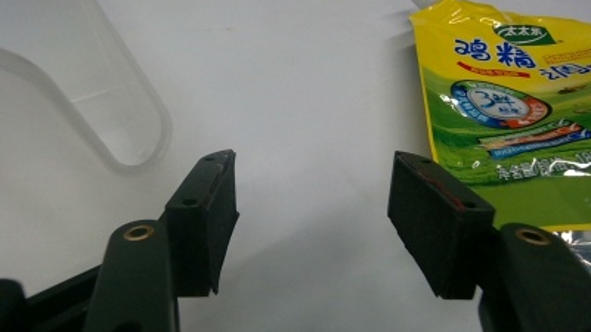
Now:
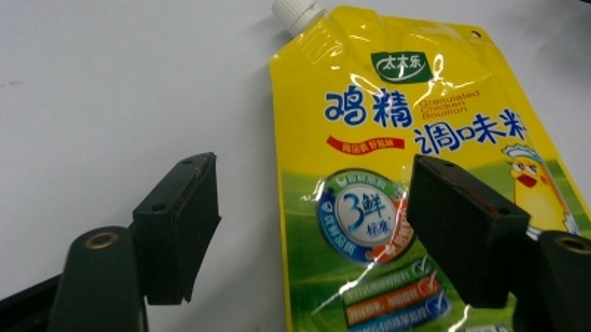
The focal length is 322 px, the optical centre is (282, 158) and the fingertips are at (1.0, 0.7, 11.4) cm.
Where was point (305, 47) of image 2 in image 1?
[436, 11]
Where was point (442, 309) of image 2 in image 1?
[587, 136]
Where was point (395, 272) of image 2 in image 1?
[530, 129]
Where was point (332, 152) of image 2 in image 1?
[462, 70]
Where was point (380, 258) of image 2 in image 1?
[514, 126]
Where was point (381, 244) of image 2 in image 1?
[514, 119]
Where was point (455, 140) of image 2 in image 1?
[585, 69]
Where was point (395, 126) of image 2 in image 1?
[519, 67]
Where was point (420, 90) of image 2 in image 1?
[542, 50]
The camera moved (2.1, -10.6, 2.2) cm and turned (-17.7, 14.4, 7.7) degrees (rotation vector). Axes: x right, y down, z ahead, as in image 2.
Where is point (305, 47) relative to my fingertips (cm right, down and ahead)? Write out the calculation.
In image 1: (436, 11)
Lens distortion: small
Corrected for the turn = (436, 11) rotated by (17.7, -14.4, -7.7) degrees = (338, -131)
Disparity in y = -131 - 47 = -178 px
Pixels from centre = -131 - 158 = -289 px
Depth = (focal length * move down - pixels from centre * move ahead) / disparity = (322 * (-10.6) - (-289) * 2.2) / (-178) = (-3413.2 - (-635.8)) / (-178) = -2777.4 / (-178) = 15.6 cm
Right of the camera = (x - centre x) * depth / focal length = (305 - 282) * 15.6 / 322 = 1.1 cm
Down from the camera = (y - centre y) * depth / focal length = (47 - 158) * 15.6 / 322 = -5.4 cm
From the fingertips = (right, down, depth) - fingertips = (1.1, -5.4, 15.6) - (1.0, 0.7, 11.4) = (0.1, -6.1, 4.2) cm
Between the fingers? no
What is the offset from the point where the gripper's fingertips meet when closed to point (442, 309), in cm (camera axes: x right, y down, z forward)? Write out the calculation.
In image 1: (587, 136)
Lens distortion: small
Corrected for the turn = (587, 136) rotated by (17.7, -14.4, -7.7) degrees = (467, 11)
Disparity in y = 11 - 309 = -298 px
Pixels from centre = 11 - 158 = -147 px
Depth = (focal length * move down - pixels from centre * move ahead) / disparity = (322 * (-10.6) - (-147) * 2.2) / (-298) = (-3413.2 - (-323.4)) / (-298) = -3089.8 / (-298) = 10.4 cm
Right of the camera = (x - centre x) * depth / focal length = (442 - 282) * 10.4 / 322 = 5.2 cm
Down from the camera = (y - centre y) * depth / focal length = (309 - 158) * 10.4 / 322 = 4.9 cm
From the fingertips = (right, down, depth) - fingertips = (5.2, 4.9, 10.4) - (1.0, 0.7, 11.4) = (4.2, 4.2, -1.0) cm
Between the fingers? no
